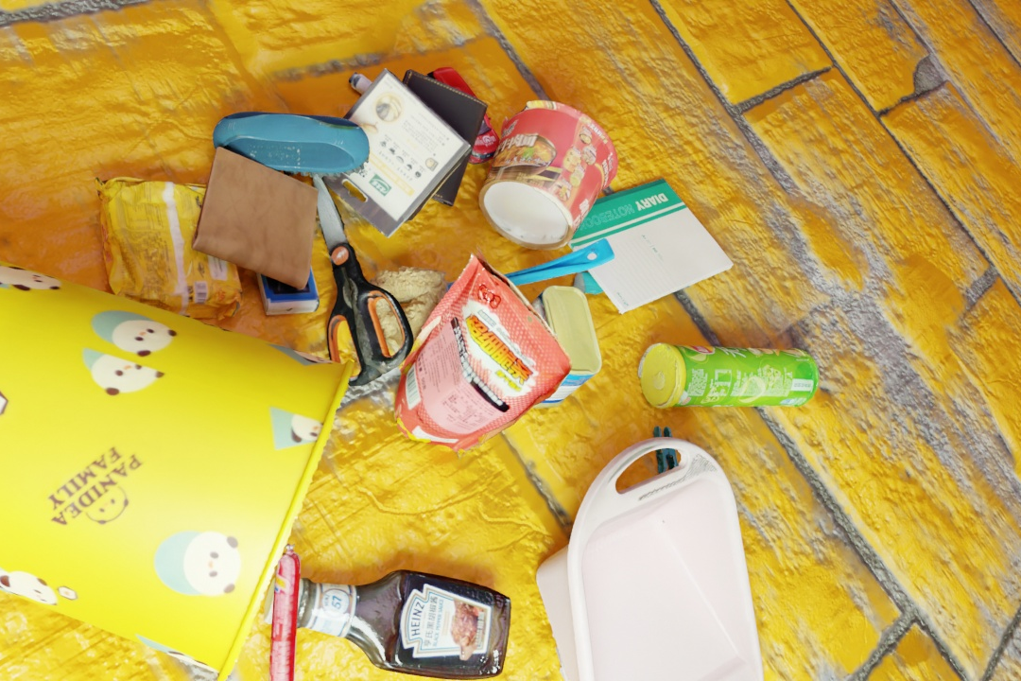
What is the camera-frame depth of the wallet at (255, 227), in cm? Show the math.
Edge pixels: (204, 197), (313, 239)
Real span across the view ≈ 10.5 cm
Apparent span = √((313 - 204)² + (239 - 197)²) = 117 px
Focal length ≈ 870 px
Depth = focal length · real span / apparent span = 870 · 10.5 / 117 = 78.1 cm
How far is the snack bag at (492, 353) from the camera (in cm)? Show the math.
Edge pixels: (518, 289), (413, 439)
Real span across the view ≈ 15.7 cm
Apparent span = √((518 - 413)² + (439 - 289)²) = 183 px
Depth = focal length · real span / apparent span = 870 · 15.7 / 183 = 74.6 cm
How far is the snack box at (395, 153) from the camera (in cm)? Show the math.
Edge pixels: (459, 91), (360, 216)
Real span across the view ≈ 16.1 cm
Apparent span = √((459 - 360)² + (216 - 91)²) = 159 px
Depth = focal length · real span / apparent span = 870 · 16.1 / 159 = 88.1 cm
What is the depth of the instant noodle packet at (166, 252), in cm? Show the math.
Edge pixels: (106, 268), (238, 269)
Real span across the view ≈ 11.2 cm
Apparent span = √((238 - 106)² + (269 - 268)²) = 132 px
Depth = focal length · real span / apparent span = 870 · 11.2 / 132 = 73.8 cm
